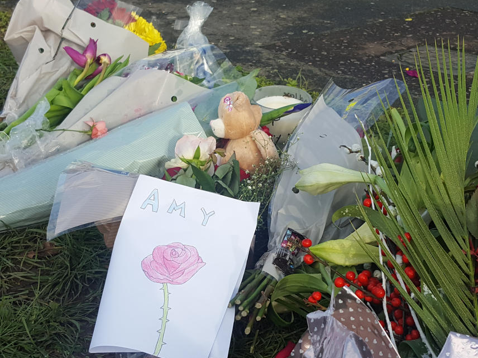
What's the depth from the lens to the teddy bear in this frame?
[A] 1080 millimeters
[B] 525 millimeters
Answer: A
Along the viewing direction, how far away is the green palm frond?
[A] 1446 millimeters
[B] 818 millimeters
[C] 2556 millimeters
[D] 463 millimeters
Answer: B
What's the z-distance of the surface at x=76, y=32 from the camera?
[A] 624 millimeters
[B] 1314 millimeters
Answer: B
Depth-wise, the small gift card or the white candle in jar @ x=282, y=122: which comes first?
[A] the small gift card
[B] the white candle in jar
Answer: A
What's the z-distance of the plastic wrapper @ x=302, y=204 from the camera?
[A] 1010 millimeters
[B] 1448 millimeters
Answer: A
